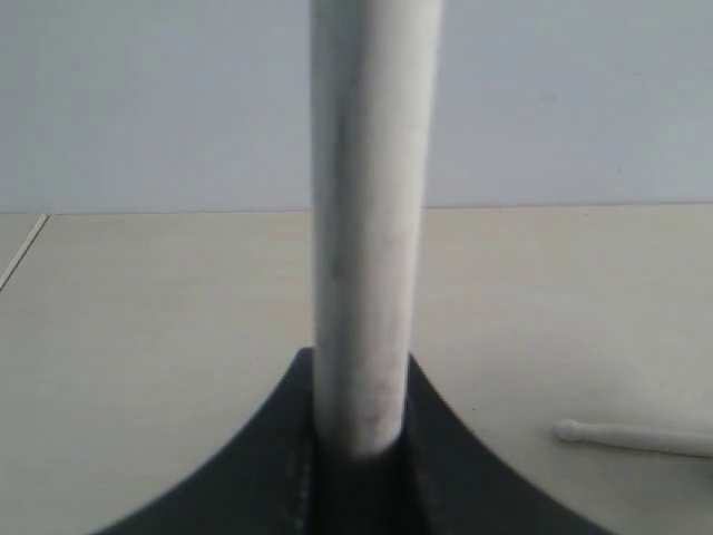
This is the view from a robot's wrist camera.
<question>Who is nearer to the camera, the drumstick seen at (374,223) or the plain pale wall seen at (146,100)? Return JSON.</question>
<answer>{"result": "drumstick"}</answer>
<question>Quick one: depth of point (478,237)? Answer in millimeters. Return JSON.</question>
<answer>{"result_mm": 558}</answer>
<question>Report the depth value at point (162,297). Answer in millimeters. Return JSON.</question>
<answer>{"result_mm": 529}</answer>
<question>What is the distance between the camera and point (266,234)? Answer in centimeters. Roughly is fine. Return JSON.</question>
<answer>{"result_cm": 58}</answer>
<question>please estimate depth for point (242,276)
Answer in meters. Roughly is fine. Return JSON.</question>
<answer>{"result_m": 0.54}</answer>
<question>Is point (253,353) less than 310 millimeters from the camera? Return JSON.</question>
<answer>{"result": false}</answer>
